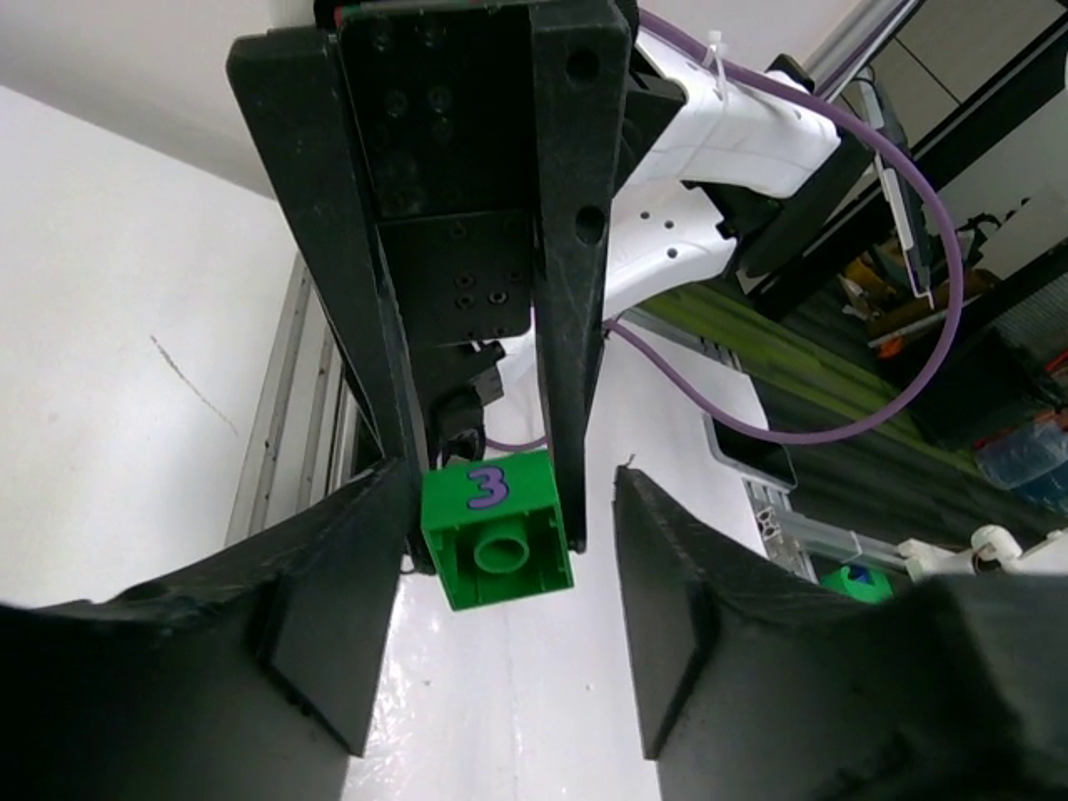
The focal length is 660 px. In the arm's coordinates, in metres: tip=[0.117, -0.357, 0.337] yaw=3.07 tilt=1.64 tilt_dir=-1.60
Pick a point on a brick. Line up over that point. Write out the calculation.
Brick: pixel (496, 533)
Going straight down, the gripper lands at: (502, 484)
Offset right in the picture ≈ 0.003 m
Offset up in the picture ≈ -0.009 m
Picture right, in the arm's axes = (cos(yaw), sin(yaw)) = (cos(3.07), sin(3.07)) = (-0.997, 0.072)
Picture up, in the arm's axes = (-sin(yaw), cos(yaw)) = (-0.072, -0.997)
Move = offset right × picture right + offset up × picture up = 0.003 × (-0.997, 0.072) + (-0.009) × (-0.072, -0.997) = (-0.002, 0.009) m
New position = tip + move = (0.117, -0.357) + (-0.002, 0.009) = (0.115, -0.348) m
Distance to move = √((-0.002)² + 0.009²) = 0.009 m
Lined up before moving (within 0.02 m)? 0.009 < 0.02, so yes
